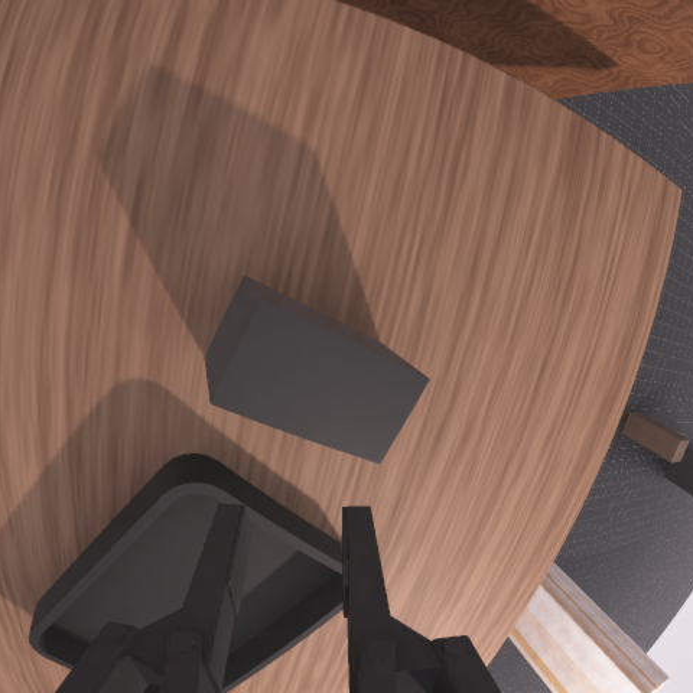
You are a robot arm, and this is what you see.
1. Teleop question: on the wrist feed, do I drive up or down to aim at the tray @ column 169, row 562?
Down
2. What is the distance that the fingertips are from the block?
81 mm
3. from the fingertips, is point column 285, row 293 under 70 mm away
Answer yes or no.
No
